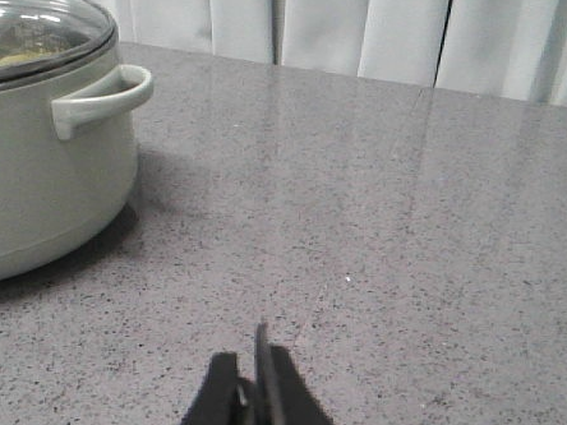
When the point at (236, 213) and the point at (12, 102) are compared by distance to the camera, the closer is the point at (12, 102).
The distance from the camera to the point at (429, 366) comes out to 35.8cm.
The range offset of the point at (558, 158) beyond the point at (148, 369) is 26.3cm.
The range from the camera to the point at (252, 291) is 40.5cm.
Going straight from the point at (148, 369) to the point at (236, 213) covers 17.3cm.
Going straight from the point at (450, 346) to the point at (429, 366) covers 2.3cm.
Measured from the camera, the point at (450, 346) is 37.4cm away.
